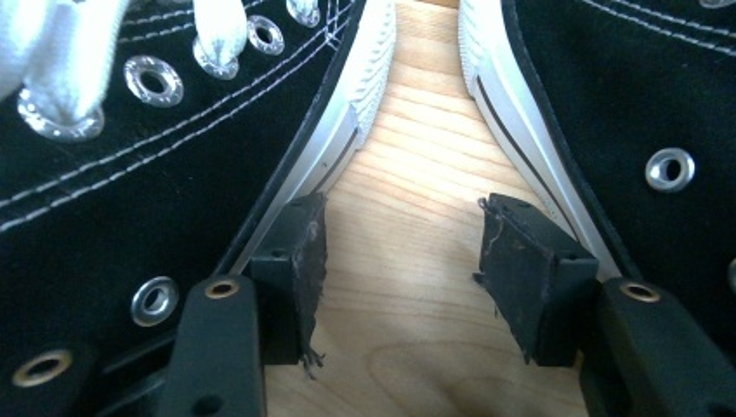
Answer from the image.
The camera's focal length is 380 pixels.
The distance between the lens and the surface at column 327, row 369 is 95 millimetres.
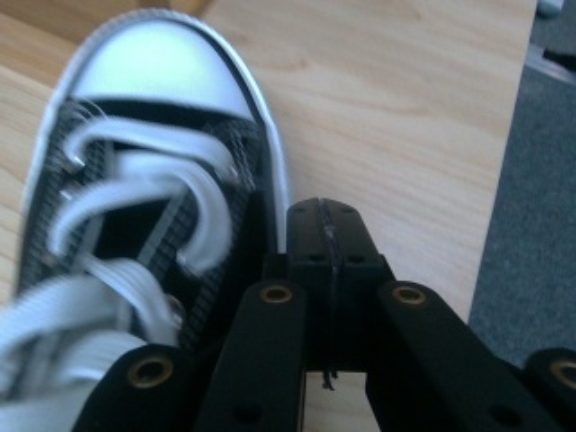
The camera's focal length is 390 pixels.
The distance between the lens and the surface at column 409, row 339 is 61 millimetres.
